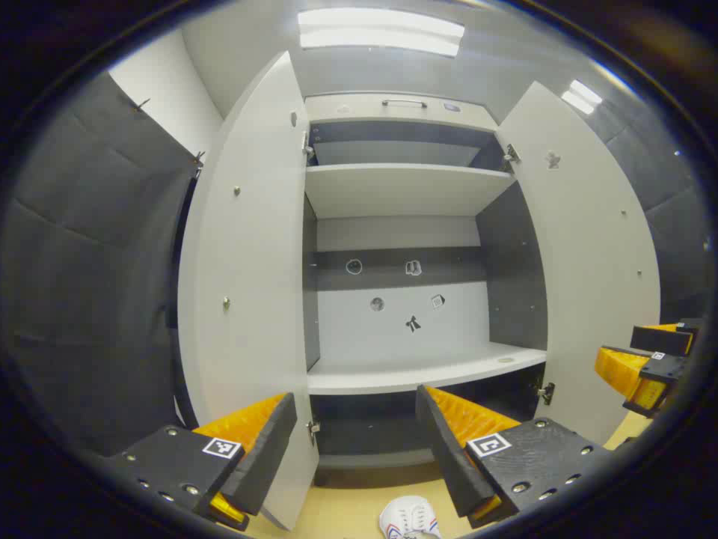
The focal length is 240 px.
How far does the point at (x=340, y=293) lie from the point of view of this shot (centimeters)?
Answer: 60.3 cm
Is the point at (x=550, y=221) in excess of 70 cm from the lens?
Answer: no
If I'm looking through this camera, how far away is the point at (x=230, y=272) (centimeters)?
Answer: 17.4 cm
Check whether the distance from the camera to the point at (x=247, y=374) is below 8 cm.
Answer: no
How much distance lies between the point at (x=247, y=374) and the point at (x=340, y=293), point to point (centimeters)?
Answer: 43.3 cm
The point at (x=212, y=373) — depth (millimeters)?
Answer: 127 mm
